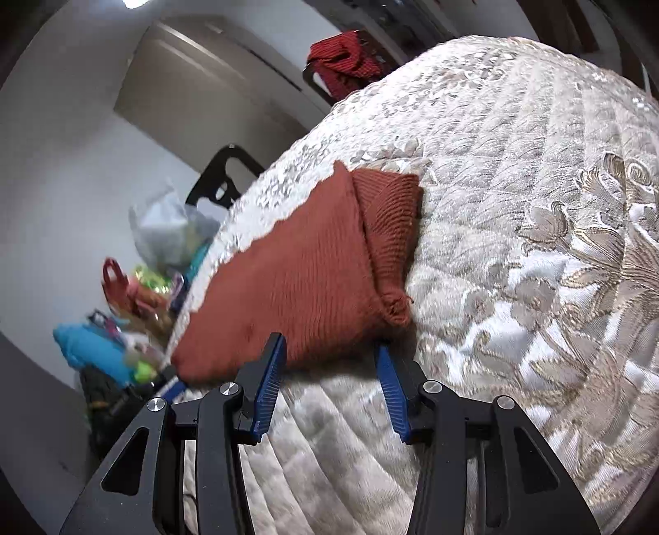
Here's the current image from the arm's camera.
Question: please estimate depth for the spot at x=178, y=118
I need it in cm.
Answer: Maybe 94.6 cm.

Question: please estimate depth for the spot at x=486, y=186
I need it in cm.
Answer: Maybe 12.3 cm.

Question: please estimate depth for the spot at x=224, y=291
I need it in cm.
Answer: Maybe 30.1 cm.

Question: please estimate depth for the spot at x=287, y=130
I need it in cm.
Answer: Maybe 102.1 cm.

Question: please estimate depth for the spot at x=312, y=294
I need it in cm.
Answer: Maybe 15.7 cm.

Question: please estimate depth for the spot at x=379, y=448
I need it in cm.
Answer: Maybe 9.4 cm.

